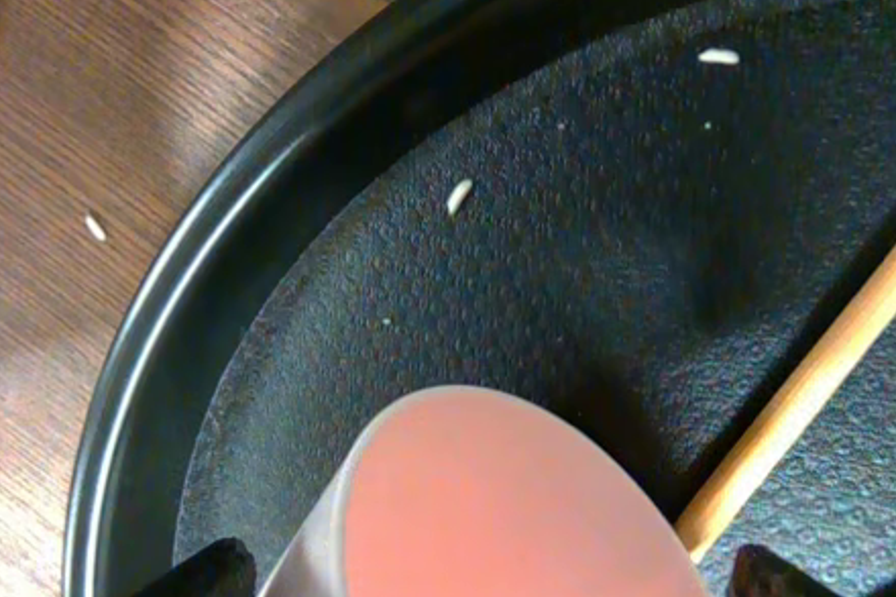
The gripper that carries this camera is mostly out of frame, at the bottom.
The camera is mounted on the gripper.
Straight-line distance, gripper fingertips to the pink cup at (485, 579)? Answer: 0.3in.
